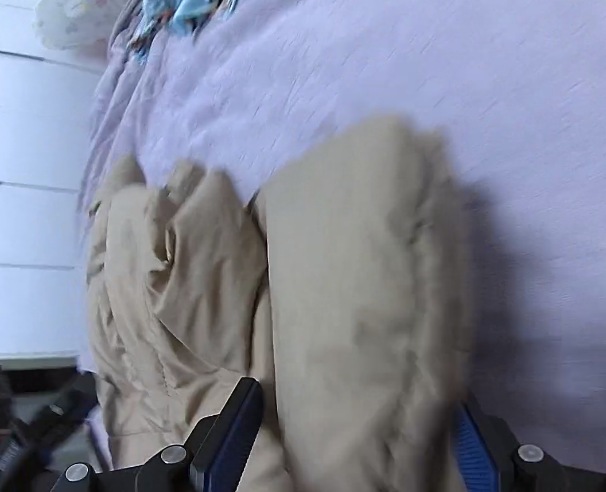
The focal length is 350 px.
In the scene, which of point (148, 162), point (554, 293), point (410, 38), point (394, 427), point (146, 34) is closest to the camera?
point (394, 427)

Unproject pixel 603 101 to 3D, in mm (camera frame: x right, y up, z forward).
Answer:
(113, 64, 91)

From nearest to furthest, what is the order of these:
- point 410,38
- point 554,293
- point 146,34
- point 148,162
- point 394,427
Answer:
point 394,427 → point 554,293 → point 410,38 → point 148,162 → point 146,34

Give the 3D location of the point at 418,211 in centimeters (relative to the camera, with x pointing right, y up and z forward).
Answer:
(3.5, 1.1, 10.3)

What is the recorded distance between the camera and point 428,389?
0.090m

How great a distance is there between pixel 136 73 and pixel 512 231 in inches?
34.20

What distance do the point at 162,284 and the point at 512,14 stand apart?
206 mm

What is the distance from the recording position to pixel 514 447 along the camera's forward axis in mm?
65

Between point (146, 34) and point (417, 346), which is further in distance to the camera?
point (146, 34)

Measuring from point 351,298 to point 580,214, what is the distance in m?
0.093

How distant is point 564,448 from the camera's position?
93 millimetres

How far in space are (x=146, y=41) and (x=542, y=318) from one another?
88.2 cm

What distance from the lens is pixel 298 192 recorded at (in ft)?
0.435

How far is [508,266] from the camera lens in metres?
0.125

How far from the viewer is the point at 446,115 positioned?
0.474 feet

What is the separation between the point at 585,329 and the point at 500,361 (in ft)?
0.131

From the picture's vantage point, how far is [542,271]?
116mm

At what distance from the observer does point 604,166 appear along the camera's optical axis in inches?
3.65

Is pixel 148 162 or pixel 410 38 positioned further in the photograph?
pixel 148 162

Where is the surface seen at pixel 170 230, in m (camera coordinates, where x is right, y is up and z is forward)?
(-0.057, 0.008, 0.144)

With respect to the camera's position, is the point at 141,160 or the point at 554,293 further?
the point at 141,160

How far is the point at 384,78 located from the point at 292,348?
0.495 feet

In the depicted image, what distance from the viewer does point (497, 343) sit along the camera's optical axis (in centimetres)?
12.7
